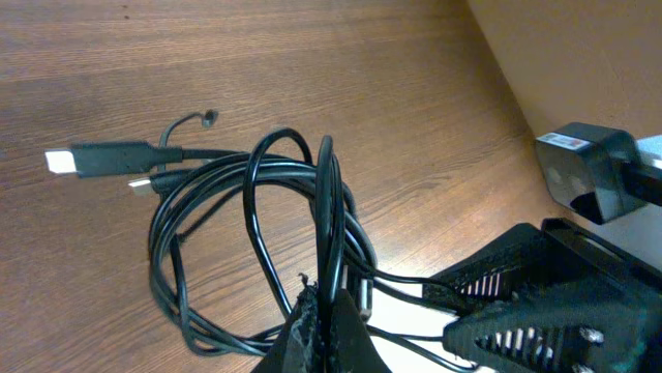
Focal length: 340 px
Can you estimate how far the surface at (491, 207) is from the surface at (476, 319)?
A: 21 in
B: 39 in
A

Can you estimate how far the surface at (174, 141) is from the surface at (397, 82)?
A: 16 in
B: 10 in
A

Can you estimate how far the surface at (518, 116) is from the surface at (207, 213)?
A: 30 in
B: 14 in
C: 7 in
A

